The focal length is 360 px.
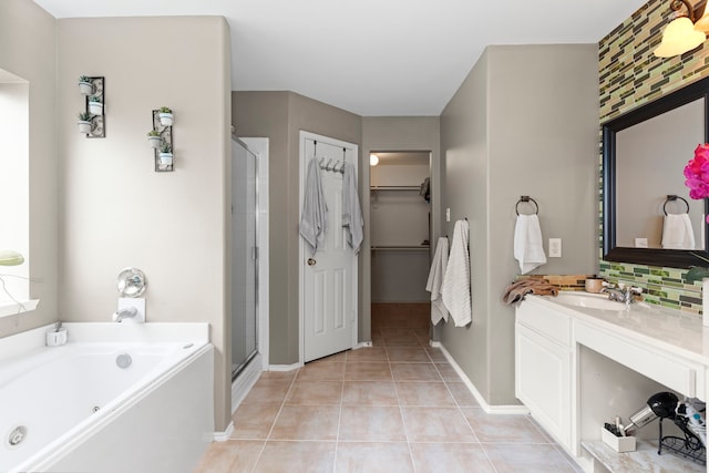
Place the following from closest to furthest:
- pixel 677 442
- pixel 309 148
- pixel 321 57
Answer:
pixel 677 442 < pixel 321 57 < pixel 309 148

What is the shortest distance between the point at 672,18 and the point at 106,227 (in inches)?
120

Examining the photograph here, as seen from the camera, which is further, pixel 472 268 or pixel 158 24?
pixel 472 268

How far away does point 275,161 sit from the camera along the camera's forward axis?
3156mm

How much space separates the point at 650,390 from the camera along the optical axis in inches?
67.8

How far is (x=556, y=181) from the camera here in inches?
91.4

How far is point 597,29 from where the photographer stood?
2178 millimetres

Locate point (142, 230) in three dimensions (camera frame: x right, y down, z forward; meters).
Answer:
(-1.21, -0.03, 2.04)

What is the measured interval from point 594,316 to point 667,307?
1.66 feet

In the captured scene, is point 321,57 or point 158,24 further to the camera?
point 321,57

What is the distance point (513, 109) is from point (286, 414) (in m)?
2.49

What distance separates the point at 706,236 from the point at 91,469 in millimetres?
2576

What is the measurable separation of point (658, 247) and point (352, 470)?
1931 mm

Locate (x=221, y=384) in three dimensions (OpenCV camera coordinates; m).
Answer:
(-0.76, 0.85, 2.05)

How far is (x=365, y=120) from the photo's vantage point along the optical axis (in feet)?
12.5

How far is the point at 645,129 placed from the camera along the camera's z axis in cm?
194

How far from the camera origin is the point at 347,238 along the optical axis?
11.8ft

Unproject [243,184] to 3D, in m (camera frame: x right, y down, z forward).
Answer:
(-0.88, -0.41, 2.84)

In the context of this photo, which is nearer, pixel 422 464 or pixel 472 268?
pixel 422 464

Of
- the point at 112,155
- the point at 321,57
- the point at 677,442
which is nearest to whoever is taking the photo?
the point at 677,442

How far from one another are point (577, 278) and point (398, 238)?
358 cm

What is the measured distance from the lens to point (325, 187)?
3.41 metres

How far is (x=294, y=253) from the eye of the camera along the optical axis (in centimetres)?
317
